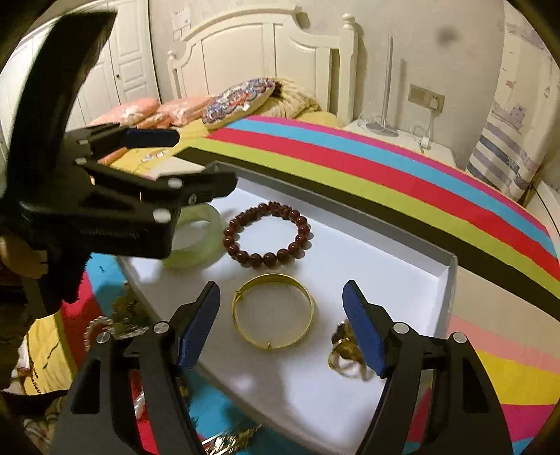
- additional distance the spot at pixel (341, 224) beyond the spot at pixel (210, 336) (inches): 2.3
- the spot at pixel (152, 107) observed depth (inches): 36.7
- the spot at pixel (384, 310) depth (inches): 3.3
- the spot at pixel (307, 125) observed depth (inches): 16.7
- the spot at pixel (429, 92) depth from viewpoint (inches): 24.9
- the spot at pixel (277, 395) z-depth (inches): 4.3
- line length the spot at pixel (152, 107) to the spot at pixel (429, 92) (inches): 56.5
